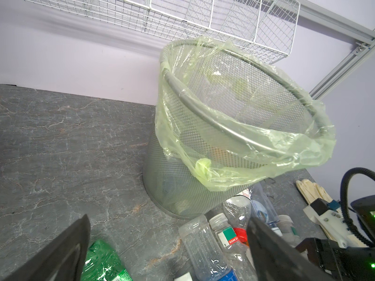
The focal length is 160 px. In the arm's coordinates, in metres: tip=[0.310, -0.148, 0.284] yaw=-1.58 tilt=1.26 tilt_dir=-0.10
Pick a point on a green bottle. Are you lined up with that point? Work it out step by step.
Green bottle: at (104, 263)
Spot straight below the gripper: (118, 280)
Gap right in the picture ≈ -0.030 m
Gap up in the picture ≈ 0.019 m
Picture right, in the arm's axes = (cos(yaw), sin(yaw)) = (cos(-1.58), sin(-1.58)) = (-0.009, -1.000)
Picture up, in the arm's axes = (-sin(yaw), cos(yaw)) = (1.000, -0.009)
Move = gap right * picture right + gap up * picture up = -0.030 * (-0.009, -1.000) + 0.019 * (1.000, -0.009) = (0.019, 0.030) m
Target = tip + move = (0.310, -0.148) + (0.019, 0.030) = (0.329, -0.118) m
Distance to move = sqrt(0.019^2 + 0.030^2) = 0.036 m
Lined up (within 0.02 m)? 0.036 >= 0.02, so no
